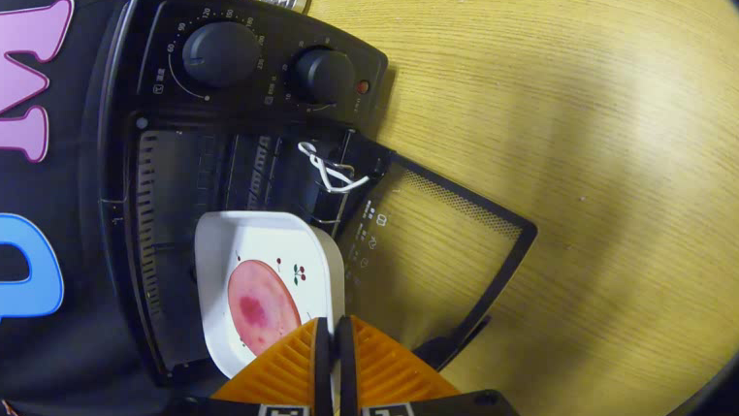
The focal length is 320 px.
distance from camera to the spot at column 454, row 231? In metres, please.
The camera is 0.212 metres from the spot at column 454, row 231.

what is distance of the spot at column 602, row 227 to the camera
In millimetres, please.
151 millimetres from the camera.

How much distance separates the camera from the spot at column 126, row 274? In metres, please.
Depth: 0.140 metres.

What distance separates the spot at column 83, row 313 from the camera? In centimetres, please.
That's 49.3 centimetres.

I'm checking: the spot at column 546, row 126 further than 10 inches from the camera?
No

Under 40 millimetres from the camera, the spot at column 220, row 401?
No

